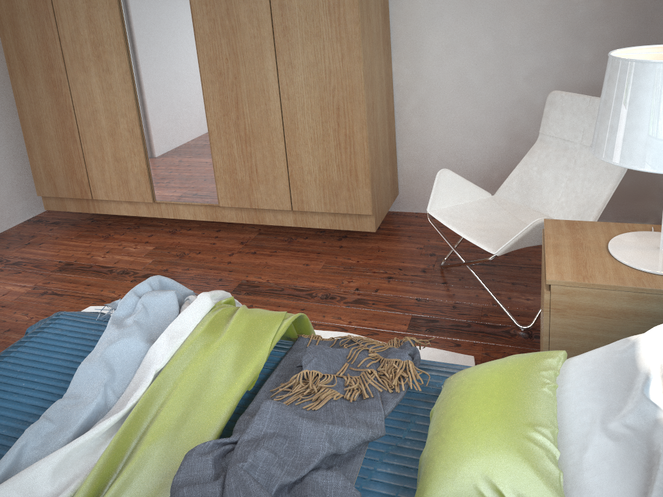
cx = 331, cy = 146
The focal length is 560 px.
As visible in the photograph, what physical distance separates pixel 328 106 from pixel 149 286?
4.02 feet

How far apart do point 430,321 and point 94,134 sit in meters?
2.18

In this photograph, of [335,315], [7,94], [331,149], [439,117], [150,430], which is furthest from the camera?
[7,94]

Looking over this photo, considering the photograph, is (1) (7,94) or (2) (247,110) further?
(1) (7,94)

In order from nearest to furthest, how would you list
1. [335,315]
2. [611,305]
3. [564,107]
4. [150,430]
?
[150,430] < [611,305] < [335,315] < [564,107]

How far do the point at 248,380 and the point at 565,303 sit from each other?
34.8 inches

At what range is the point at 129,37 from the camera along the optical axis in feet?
9.96

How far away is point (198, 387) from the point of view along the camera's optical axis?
4.75ft

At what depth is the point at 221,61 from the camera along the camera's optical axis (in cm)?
288

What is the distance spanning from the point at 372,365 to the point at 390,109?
6.14ft

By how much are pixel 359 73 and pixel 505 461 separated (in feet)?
6.18

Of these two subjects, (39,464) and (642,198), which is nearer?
(39,464)

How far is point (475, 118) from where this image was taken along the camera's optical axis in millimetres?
3138

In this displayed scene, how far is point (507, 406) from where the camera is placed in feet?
3.73

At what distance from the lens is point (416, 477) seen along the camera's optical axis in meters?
1.23

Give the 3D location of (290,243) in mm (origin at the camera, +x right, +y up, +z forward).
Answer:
(-228, -541, 3131)

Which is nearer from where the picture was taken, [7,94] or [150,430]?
[150,430]

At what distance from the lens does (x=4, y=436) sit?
1.45 metres

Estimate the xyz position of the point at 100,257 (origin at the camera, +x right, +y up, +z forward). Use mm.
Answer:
(-1295, -622, 3160)

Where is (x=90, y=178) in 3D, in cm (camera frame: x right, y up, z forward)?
(-144, -19, 339)

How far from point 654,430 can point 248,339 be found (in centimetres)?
102

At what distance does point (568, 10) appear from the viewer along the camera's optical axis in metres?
2.83

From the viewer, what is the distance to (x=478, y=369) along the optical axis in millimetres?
1305
